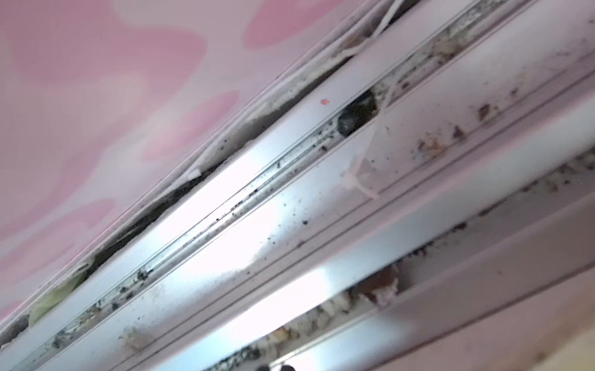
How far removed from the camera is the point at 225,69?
0.082 m

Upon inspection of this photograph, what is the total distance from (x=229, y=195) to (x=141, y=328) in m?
0.073

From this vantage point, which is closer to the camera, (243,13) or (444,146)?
(243,13)

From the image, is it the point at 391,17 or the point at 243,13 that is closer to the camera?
the point at 243,13

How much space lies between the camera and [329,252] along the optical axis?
0.111 meters

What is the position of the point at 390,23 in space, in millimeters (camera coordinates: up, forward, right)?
(47, 121, 28)

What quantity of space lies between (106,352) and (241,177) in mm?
107

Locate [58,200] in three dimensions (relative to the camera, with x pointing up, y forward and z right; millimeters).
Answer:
(-3, 86, -54)

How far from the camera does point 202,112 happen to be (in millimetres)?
100

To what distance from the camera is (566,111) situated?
0.089 m

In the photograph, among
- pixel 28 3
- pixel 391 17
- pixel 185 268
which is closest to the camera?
pixel 28 3

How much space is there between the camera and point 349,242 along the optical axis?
0.109 meters

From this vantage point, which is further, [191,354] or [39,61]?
[191,354]

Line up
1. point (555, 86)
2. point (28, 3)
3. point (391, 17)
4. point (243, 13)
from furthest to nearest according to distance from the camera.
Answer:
point (391, 17) → point (555, 86) → point (243, 13) → point (28, 3)

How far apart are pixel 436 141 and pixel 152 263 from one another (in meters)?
0.121

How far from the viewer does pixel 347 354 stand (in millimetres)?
109

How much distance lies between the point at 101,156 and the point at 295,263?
0.062 metres

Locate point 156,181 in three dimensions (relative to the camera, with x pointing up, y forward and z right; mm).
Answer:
(1, 142, -52)

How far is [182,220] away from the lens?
0.507 feet

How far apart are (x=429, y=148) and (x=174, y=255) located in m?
0.106

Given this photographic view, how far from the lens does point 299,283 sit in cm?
11.4

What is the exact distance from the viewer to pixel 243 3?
61 millimetres

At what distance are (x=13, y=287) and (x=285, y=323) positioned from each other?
102 mm
